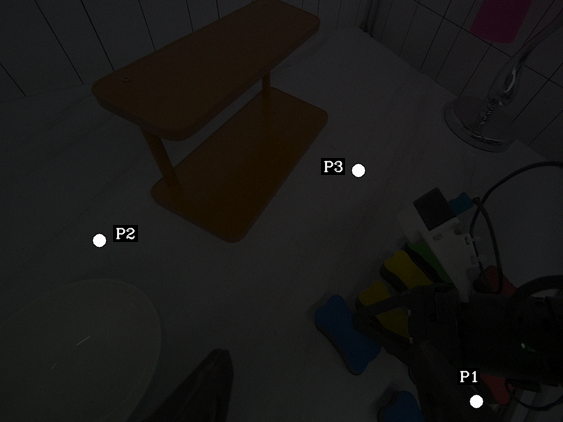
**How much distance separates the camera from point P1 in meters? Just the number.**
0.060

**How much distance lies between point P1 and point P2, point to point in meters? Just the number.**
0.367

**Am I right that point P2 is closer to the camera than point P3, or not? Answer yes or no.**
yes

